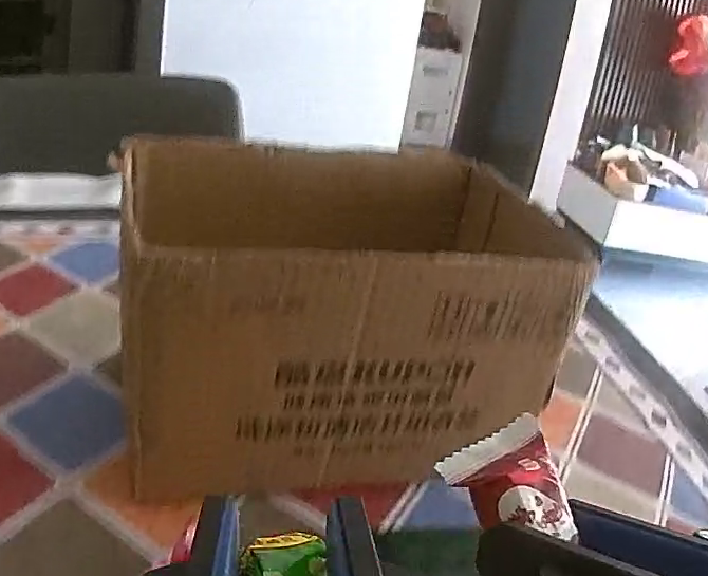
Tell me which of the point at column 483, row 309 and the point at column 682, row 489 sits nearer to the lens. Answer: The point at column 483, row 309.
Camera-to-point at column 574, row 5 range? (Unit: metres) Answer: 2.74 m.
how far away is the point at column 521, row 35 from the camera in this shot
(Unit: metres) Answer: 3.30 m.
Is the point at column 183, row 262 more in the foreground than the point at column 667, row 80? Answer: Yep.
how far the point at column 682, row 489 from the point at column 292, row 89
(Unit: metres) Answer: 1.29 m.
